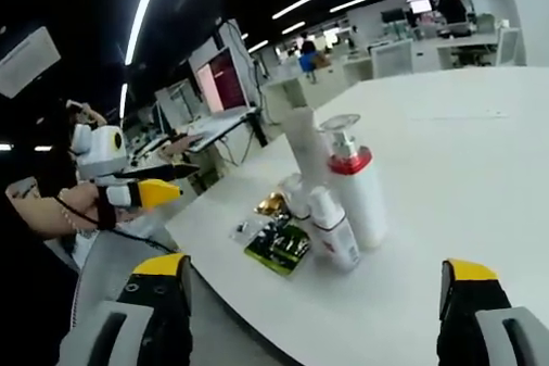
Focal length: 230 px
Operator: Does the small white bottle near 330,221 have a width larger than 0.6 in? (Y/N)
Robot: Y
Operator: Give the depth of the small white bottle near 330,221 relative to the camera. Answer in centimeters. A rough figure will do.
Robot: 21 cm
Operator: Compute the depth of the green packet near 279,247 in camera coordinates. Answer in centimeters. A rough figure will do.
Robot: 32 cm
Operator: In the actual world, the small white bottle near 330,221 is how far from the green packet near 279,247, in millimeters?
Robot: 145 mm
